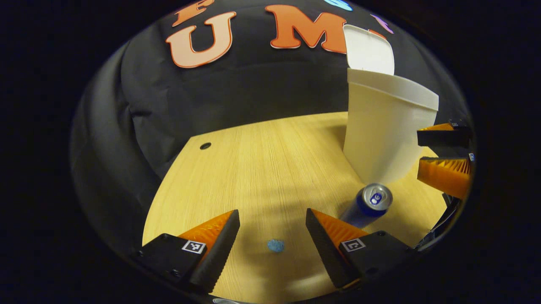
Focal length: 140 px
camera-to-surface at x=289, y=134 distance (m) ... 0.473
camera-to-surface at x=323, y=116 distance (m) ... 0.563
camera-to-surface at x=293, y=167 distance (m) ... 0.337
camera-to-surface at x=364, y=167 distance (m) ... 0.247
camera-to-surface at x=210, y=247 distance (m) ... 0.070
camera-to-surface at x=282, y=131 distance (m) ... 0.492
